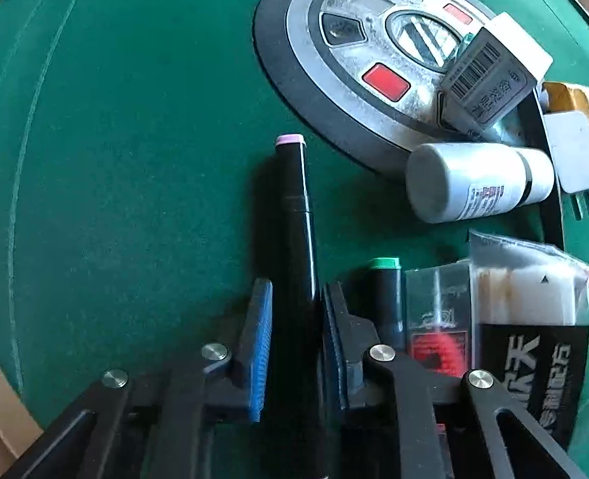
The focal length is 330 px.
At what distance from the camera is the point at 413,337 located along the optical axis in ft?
0.392

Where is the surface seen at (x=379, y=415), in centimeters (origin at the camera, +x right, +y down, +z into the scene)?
(2.0, 4.2, 6.8)

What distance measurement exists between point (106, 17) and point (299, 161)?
186 mm

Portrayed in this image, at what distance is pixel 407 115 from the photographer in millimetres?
158

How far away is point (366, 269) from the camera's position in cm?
13.6

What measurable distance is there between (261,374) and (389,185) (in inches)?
4.14

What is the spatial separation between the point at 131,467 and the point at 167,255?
9.1 cm

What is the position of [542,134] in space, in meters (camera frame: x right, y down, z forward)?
(0.136, -0.054, 0.133)

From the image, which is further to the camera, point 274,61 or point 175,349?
point 274,61

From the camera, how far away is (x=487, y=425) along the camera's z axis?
0.053 meters

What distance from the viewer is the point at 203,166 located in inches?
5.56

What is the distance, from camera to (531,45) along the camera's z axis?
9.8 cm

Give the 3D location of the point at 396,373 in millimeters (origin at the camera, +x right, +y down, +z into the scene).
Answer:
(24, 33, 71)

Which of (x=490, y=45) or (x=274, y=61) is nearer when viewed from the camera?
(x=490, y=45)

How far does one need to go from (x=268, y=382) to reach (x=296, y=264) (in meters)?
0.049

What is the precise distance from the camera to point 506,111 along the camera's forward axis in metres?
0.119

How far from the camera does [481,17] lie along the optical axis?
0.639ft

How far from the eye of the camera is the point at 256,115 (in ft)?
0.493

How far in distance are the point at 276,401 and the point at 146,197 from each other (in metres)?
0.104

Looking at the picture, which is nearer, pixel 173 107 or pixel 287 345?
pixel 287 345

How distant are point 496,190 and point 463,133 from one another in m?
0.052
